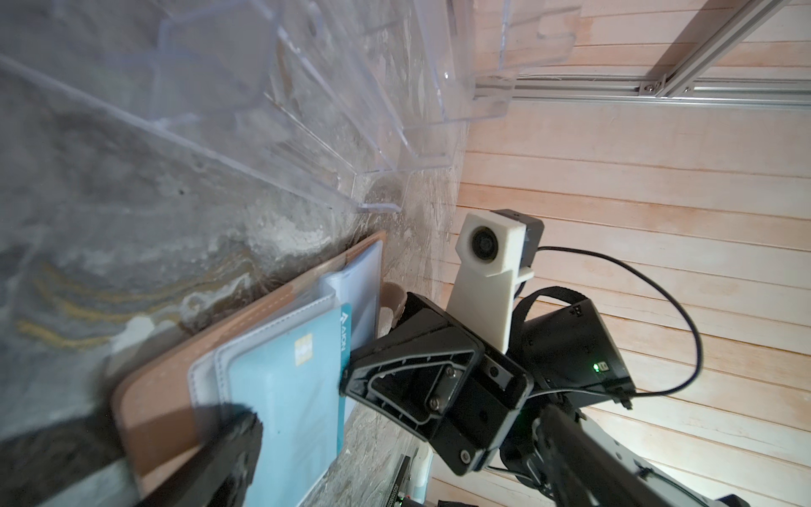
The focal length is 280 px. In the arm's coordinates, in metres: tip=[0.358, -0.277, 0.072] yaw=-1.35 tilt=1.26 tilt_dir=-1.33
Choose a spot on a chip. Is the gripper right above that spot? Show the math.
Chip: pixel (303, 350)
Spot straight below the gripper: (289, 386)
Error right in the image ~ 0.010 m
Error up in the image ~ 0.008 m
Image right, in the arm's axes = (cos(yaw), sin(yaw)) = (cos(-1.35), sin(-1.35)) = (0.219, -0.976)
Image up, in the arm's axes = (-sin(yaw), cos(yaw)) = (0.976, 0.219)
Move = error right * image right + error up * image up = 0.010 * (0.219, -0.976) + 0.008 * (0.976, 0.219) = (0.010, -0.008) m
New position = tip + move = (0.358, -0.277) + (0.010, -0.008) = (0.368, -0.285) m
Distance to move = sqrt(0.010**2 + (-0.008)**2) = 0.013 m
Lined up (within 0.02 m)? 0.013 < 0.02, so yes
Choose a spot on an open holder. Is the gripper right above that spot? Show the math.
Open holder: pixel (158, 395)
Spot straight below the gripper: (289, 386)
Error right in the image ~ -0.033 m
Error up in the image ~ 0.030 m, after correcting for the viewing angle (in raw pixels, the point is below the landing spot)
Image right, in the arm's axes = (cos(yaw), sin(yaw)) = (cos(-1.35), sin(-1.35)) = (0.219, -0.976)
Image up, in the arm's axes = (-sin(yaw), cos(yaw)) = (0.976, 0.219)
Move = error right * image right + error up * image up = -0.033 * (0.219, -0.976) + 0.030 * (0.976, 0.219) = (0.022, 0.039) m
New position = tip + move = (0.358, -0.277) + (0.022, 0.039) = (0.380, -0.238) m
Distance to move = sqrt(0.022**2 + 0.039**2) = 0.045 m
Lined up (within 0.02 m)? 0.045 >= 0.02, so no
